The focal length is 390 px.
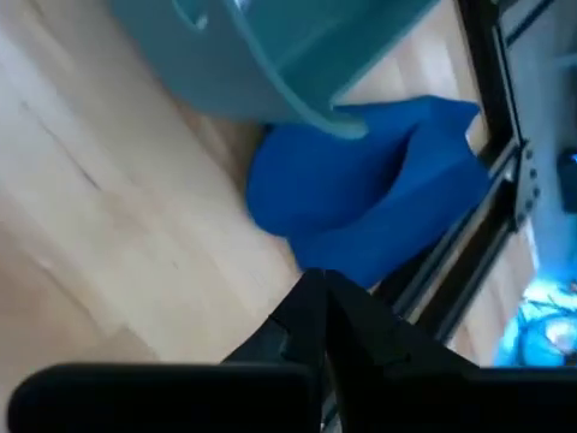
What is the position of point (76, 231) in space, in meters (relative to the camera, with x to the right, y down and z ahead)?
(-0.078, 0.006, 0.142)

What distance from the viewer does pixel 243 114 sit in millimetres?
133

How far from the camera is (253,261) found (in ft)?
0.634

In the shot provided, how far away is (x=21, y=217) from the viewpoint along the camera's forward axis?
0.131 metres

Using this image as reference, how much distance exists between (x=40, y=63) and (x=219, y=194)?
0.083 metres

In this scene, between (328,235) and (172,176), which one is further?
(328,235)

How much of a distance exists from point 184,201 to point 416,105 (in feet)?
0.552

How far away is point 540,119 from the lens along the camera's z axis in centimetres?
266.2

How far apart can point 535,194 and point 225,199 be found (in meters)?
0.326

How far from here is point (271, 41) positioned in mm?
182

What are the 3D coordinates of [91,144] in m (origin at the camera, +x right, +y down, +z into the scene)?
(-0.073, -0.026, 0.144)

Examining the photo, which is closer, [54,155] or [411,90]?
[54,155]

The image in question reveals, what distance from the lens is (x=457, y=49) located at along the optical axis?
11.90 inches

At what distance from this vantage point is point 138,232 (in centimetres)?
15.7

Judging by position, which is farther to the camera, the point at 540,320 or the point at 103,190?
the point at 540,320

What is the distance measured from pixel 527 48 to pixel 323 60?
114.14 inches

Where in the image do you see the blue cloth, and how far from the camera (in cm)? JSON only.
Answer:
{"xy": [366, 181], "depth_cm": 22.5}

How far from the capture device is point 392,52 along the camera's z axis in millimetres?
254
